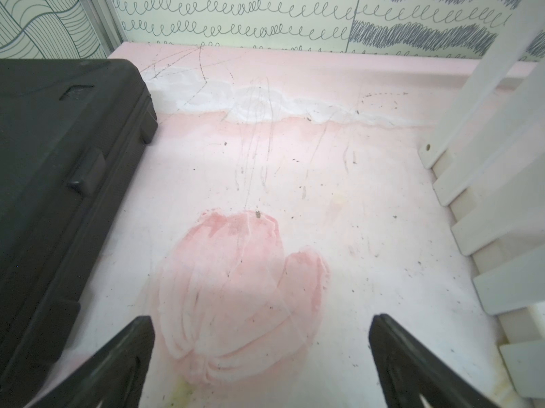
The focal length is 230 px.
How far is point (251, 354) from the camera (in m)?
0.132
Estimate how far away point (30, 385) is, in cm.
11.4
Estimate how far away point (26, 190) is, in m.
0.118
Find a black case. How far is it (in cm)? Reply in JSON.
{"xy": [46, 128], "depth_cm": 14.6}
